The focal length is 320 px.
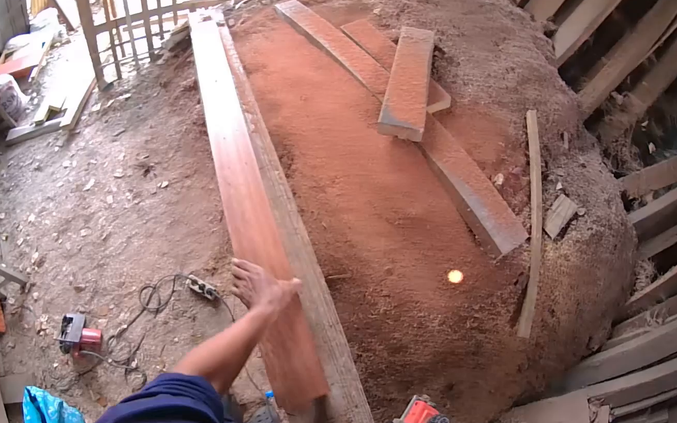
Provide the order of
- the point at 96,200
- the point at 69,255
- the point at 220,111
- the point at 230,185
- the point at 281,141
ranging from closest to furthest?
the point at 230,185 < the point at 220,111 < the point at 281,141 < the point at 69,255 < the point at 96,200

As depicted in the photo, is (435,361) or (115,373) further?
(115,373)

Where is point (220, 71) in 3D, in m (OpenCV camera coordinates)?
(-0.408, -0.513, 1.011)

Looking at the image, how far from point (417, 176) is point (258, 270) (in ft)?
1.78

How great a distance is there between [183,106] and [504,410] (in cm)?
243.0

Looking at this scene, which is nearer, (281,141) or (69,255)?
(281,141)

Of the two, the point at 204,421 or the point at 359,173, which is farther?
the point at 359,173

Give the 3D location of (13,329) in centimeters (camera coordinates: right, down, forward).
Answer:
(-179.0, 62.3, 96.6)

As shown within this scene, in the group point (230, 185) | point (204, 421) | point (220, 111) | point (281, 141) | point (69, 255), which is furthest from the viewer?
point (69, 255)

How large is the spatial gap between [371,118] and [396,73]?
0.609 ft

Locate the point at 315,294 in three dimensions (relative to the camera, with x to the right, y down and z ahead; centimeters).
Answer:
(-5.1, 19.2, 71.9)

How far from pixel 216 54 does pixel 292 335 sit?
3.477 feet

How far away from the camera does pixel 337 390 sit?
611mm

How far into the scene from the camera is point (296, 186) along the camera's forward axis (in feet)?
3.41

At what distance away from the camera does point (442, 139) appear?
0.92 m

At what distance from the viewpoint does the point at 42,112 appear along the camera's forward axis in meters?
1.62

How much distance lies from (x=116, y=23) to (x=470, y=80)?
228.5 cm

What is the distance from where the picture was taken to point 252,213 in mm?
735

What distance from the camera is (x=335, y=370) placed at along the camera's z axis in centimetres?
63.4

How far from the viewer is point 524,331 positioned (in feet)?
2.93

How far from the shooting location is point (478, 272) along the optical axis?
0.87 metres

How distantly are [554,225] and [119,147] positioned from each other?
92.15 inches

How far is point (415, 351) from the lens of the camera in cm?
92.5
